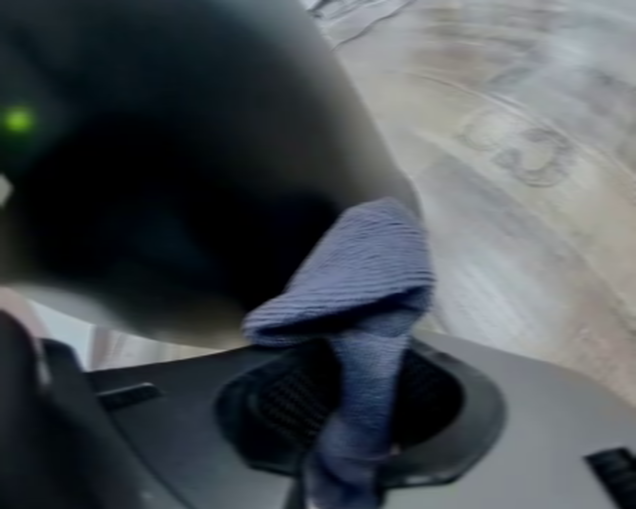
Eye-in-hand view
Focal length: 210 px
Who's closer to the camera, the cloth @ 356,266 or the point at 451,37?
The cloth @ 356,266 is closer.
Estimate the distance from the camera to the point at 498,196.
I'd estimate 12.4 cm.
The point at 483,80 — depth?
15.4 cm, roughly.
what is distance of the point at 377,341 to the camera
It's about 8.3 cm away.
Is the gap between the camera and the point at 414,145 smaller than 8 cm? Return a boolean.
False
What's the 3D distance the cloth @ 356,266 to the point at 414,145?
Around 18.5 cm.
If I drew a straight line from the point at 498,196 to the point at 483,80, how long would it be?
Somewhere around 17.4 cm.
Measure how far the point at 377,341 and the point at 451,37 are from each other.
About 47.0 cm.
